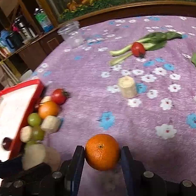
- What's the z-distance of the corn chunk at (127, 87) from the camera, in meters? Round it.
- ~0.18 meters
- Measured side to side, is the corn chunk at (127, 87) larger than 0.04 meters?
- no
